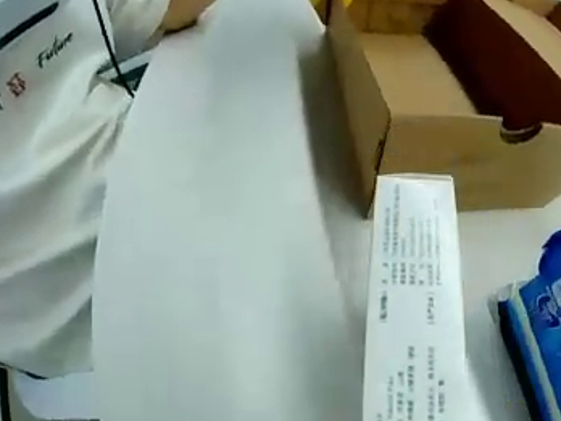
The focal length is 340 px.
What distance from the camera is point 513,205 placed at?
0.214m

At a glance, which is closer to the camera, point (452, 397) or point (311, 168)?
point (452, 397)

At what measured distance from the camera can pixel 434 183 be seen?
0.113 meters

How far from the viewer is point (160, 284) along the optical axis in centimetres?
21.6

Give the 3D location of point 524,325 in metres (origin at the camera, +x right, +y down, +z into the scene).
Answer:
(0.134, 0.061, 0.145)

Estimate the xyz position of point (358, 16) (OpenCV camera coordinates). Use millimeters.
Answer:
(70, -240, 363)

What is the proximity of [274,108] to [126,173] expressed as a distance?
0.466ft

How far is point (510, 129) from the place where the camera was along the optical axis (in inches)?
9.90

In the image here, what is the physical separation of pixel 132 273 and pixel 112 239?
40 mm

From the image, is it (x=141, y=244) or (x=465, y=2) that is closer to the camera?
(x=141, y=244)

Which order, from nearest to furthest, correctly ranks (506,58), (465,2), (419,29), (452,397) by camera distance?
1. (452,397)
2. (506,58)
3. (465,2)
4. (419,29)

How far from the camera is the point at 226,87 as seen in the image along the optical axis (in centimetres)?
33.2

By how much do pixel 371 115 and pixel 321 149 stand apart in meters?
0.083

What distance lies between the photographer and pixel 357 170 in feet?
0.823

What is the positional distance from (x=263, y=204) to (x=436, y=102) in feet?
0.625

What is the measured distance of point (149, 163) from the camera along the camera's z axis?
283 millimetres

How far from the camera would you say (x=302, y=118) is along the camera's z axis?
0.291 meters

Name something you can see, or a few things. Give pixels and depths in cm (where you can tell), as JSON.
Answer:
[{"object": "white round table", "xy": [229, 297], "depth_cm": 20.5}, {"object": "white shirt", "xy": [4, 168]}]
